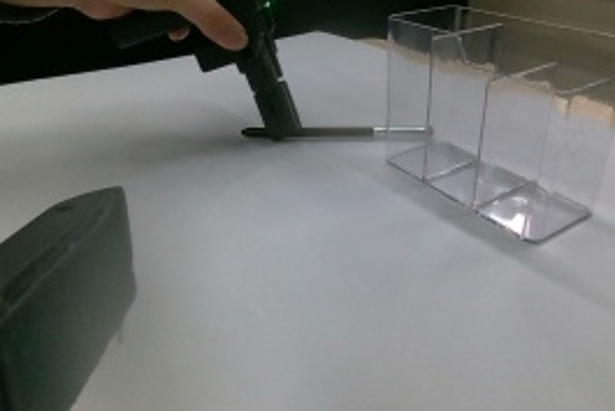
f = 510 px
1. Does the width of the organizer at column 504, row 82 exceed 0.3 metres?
no
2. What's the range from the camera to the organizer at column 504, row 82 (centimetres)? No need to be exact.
From the viewpoint of this photo, the organizer at column 504, row 82 is 25 centimetres away.
